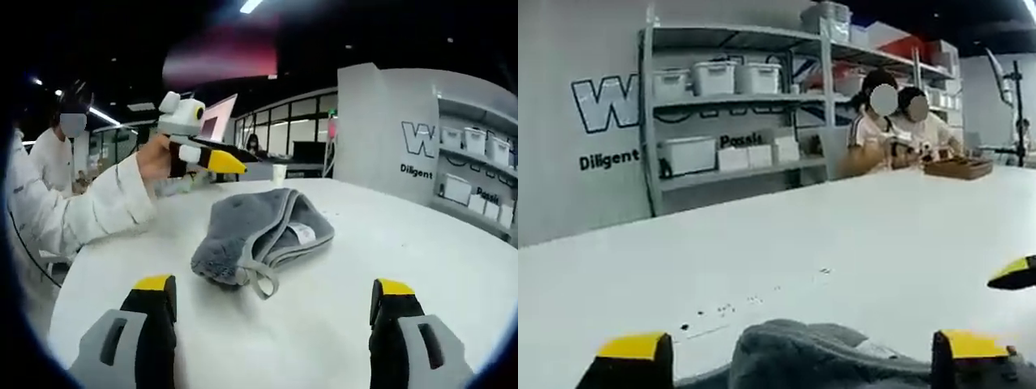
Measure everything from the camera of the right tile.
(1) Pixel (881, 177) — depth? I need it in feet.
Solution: 4.0 feet
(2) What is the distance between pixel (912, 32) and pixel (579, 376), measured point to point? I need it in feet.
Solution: 18.4 feet
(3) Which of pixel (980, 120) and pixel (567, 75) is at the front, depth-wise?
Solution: Pixel (567, 75)
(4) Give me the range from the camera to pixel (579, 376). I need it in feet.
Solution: 0.7 feet
